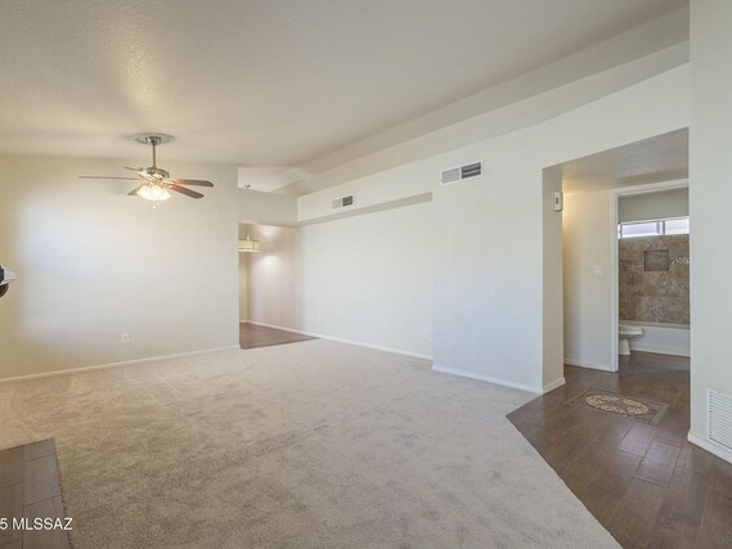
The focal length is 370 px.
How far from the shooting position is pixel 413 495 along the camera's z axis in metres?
2.04

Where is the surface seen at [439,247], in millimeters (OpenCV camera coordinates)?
(926, -339, 4657)

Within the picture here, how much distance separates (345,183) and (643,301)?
5.09 meters

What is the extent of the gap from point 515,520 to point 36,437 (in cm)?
343

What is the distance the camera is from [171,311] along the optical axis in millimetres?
5525

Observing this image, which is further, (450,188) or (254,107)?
(450,188)

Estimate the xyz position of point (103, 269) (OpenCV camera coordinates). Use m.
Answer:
(-3.50, -0.07, 5.04)

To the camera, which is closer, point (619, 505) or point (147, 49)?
point (619, 505)

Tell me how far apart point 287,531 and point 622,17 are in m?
3.61

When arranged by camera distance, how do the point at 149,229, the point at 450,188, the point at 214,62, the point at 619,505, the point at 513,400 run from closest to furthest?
1. the point at 619,505
2. the point at 214,62
3. the point at 513,400
4. the point at 450,188
5. the point at 149,229

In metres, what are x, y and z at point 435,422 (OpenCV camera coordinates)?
(0.58, 1.22, 3.05)

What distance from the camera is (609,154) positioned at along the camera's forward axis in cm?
327

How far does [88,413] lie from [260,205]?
397cm

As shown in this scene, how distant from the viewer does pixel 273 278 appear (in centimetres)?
844

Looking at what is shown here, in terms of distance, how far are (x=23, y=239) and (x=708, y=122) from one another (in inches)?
266

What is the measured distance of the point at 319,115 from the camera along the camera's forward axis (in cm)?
385

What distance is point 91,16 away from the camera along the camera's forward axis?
2199 millimetres

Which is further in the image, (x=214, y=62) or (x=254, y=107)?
(x=254, y=107)

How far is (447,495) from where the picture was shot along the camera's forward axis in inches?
80.1

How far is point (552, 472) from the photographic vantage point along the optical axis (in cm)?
225

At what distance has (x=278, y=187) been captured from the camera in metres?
7.58

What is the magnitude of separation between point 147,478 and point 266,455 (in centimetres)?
70

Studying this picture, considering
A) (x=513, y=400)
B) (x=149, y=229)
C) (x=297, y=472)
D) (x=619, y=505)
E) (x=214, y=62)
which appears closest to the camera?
(x=619, y=505)
